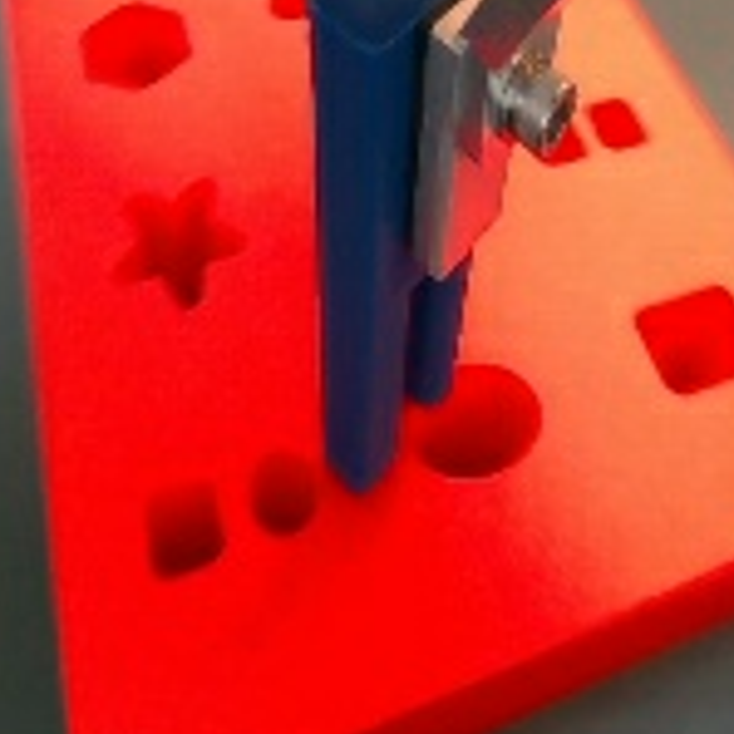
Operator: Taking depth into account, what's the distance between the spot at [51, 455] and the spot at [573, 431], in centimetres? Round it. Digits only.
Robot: 14
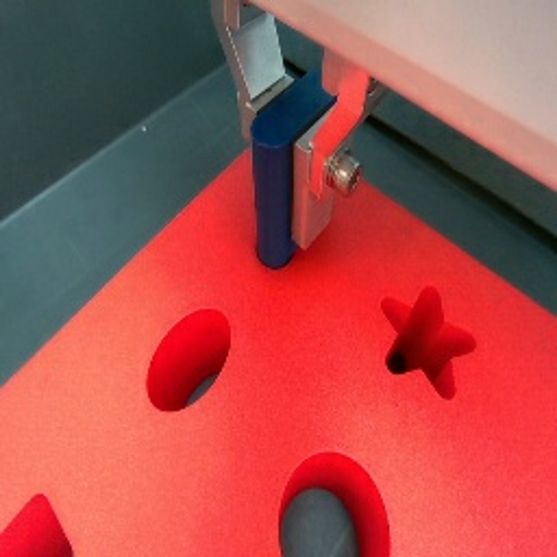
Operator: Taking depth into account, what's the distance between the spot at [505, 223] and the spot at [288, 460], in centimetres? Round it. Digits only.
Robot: 21
